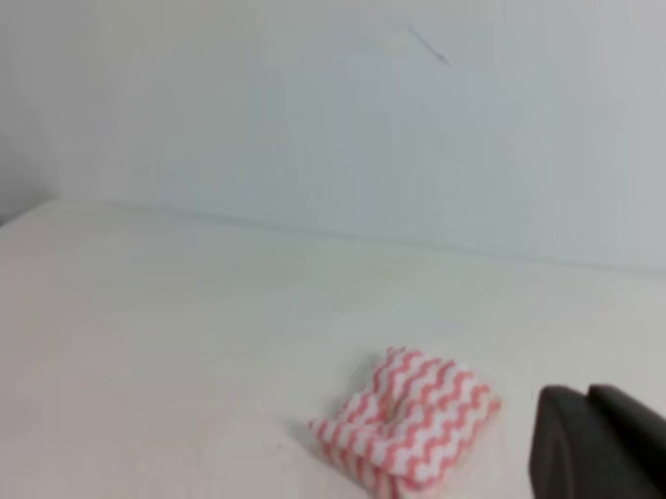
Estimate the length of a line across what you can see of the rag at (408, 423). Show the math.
Physical span: about 8.8 cm
Edge pixels: (361, 387), (460, 462)
Span in pixels = sqrt((460 - 361)^2 + (462 - 387)^2) = 124 px
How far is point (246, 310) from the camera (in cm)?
55.8
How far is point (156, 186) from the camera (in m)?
0.734
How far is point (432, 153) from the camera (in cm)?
59.1
